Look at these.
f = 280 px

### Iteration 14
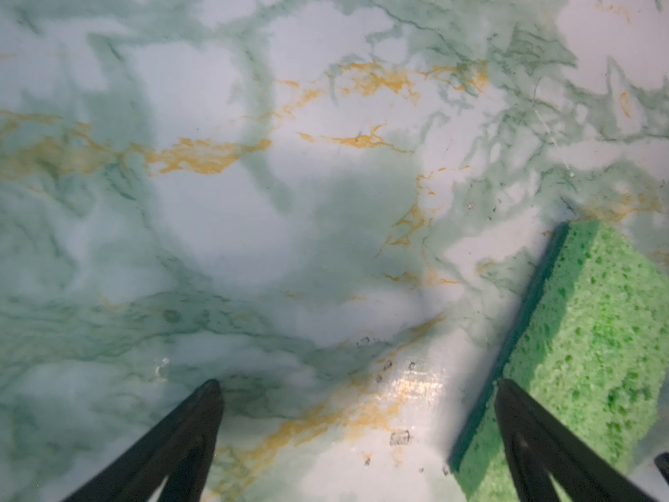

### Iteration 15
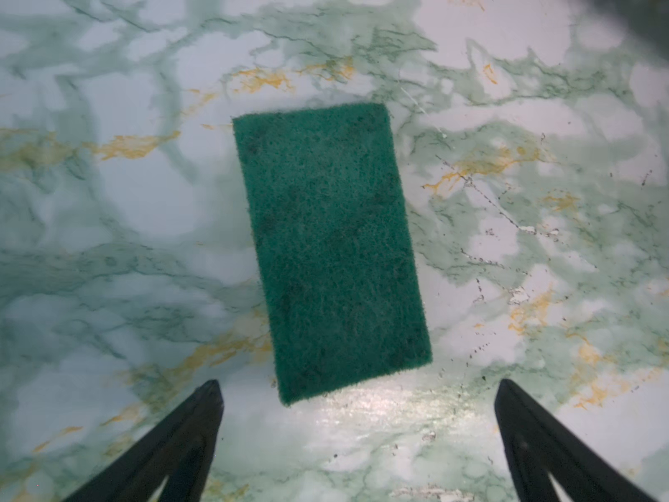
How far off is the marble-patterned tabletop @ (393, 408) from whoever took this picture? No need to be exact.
Roughly 15 cm
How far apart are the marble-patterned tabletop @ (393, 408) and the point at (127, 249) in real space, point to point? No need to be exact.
Roughly 15 cm
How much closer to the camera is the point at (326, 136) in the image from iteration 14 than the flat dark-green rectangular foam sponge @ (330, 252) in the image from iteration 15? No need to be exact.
3 cm
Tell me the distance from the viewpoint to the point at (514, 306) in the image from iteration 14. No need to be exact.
Roughly 12 cm
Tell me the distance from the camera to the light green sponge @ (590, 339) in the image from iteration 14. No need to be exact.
Roughly 11 cm
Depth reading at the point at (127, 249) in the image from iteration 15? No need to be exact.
Roughly 14 cm
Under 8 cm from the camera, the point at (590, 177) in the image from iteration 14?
Nope
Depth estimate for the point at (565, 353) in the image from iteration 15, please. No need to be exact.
Roughly 15 cm
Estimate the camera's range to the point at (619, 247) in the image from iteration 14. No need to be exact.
Roughly 11 cm
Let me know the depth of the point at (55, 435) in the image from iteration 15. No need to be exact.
Roughly 14 cm
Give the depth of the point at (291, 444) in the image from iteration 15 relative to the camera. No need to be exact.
Roughly 14 cm
